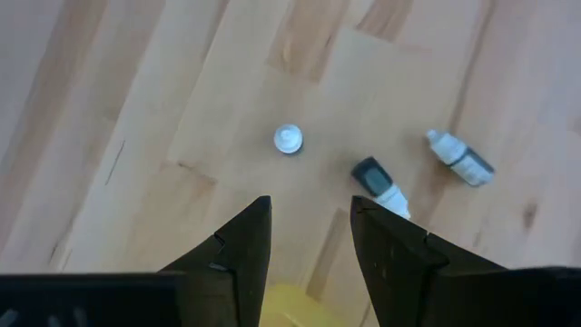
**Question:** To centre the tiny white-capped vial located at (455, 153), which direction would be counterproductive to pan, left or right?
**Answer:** left

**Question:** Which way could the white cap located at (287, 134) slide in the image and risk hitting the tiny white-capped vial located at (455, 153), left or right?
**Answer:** right

